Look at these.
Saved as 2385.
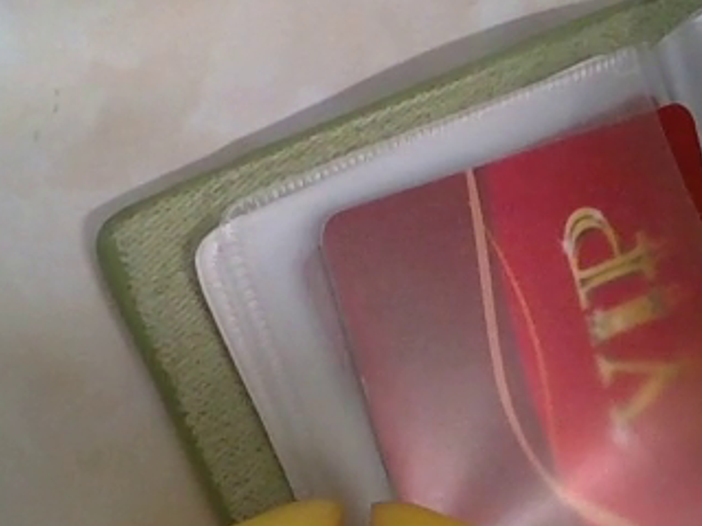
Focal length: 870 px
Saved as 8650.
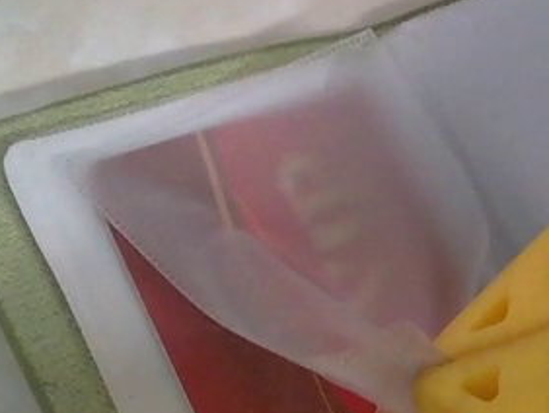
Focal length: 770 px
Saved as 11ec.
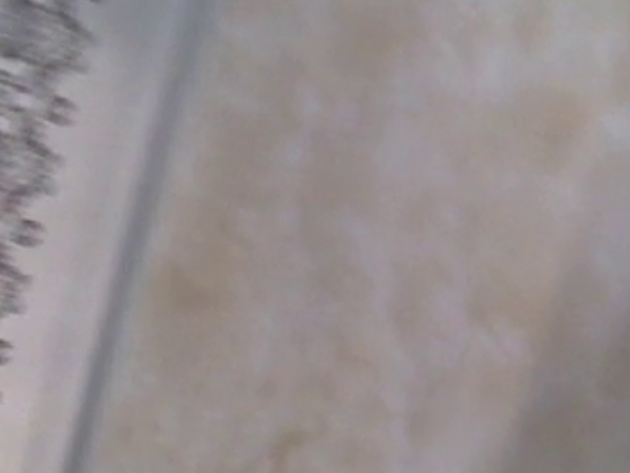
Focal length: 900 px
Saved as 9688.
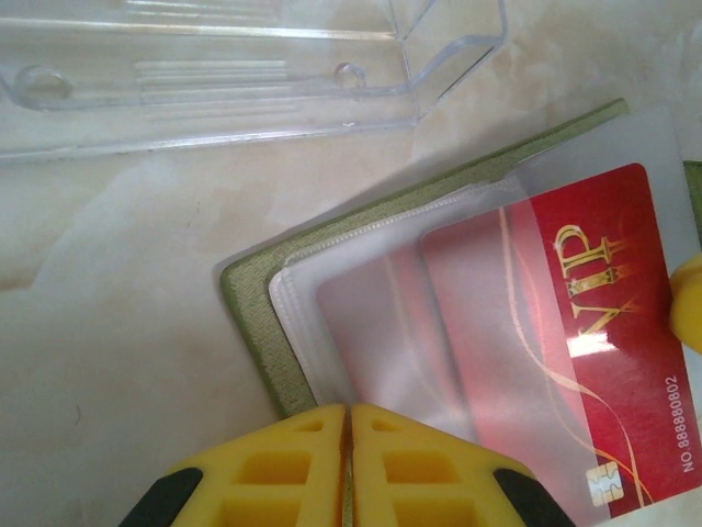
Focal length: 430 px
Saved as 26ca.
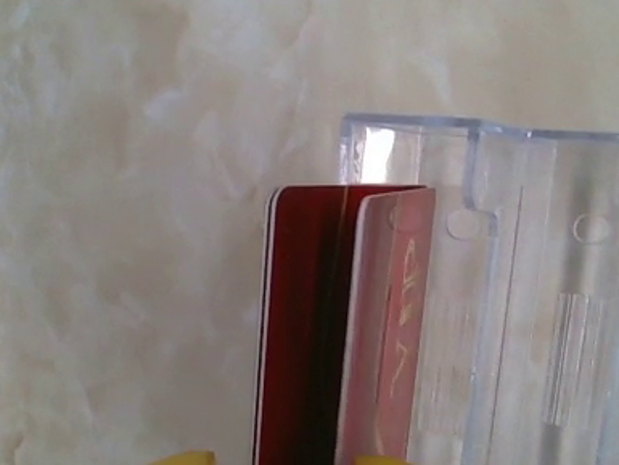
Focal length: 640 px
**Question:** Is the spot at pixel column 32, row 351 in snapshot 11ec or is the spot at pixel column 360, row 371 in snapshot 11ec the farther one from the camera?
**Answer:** The spot at pixel column 32, row 351 in snapshot 11ec lies farther out.

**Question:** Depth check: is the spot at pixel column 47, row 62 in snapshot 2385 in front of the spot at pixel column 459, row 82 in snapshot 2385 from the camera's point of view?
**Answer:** Yes.

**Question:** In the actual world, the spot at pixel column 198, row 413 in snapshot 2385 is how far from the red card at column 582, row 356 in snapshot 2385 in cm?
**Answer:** My estimate is 4.5 centimetres.

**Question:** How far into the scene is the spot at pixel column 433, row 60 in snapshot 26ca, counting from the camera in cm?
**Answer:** 19.9 centimetres, roughly.

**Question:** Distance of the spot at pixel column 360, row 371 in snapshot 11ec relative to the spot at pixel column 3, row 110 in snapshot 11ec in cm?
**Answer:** Around 20.3 centimetres.

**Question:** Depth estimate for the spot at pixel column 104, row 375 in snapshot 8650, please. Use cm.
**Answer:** 12.2 centimetres.

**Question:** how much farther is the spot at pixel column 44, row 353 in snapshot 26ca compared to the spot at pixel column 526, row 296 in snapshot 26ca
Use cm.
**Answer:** 8.3 centimetres more distance.

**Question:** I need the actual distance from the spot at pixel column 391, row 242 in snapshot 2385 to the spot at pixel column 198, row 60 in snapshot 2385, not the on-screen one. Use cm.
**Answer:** ~2.9 centimetres

